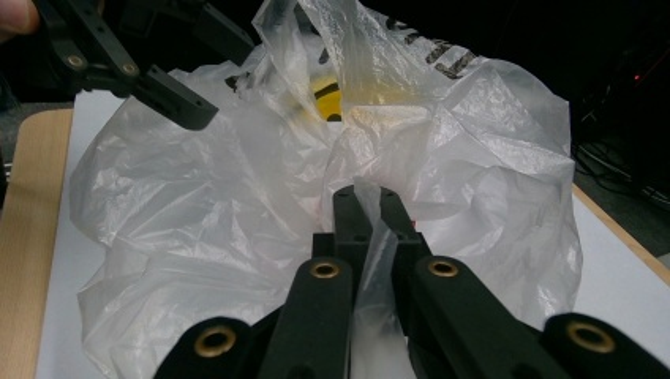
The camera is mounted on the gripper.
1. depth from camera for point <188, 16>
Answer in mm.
Depth: 226 mm.
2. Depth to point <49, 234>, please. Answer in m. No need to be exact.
About 0.28 m from the camera.
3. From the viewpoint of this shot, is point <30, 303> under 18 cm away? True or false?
False
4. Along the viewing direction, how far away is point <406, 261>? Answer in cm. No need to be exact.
Estimated at 8 cm.
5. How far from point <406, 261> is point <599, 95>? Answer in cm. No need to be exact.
They're about 187 cm apart.
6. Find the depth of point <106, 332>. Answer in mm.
It's roughly 214 mm from the lens.
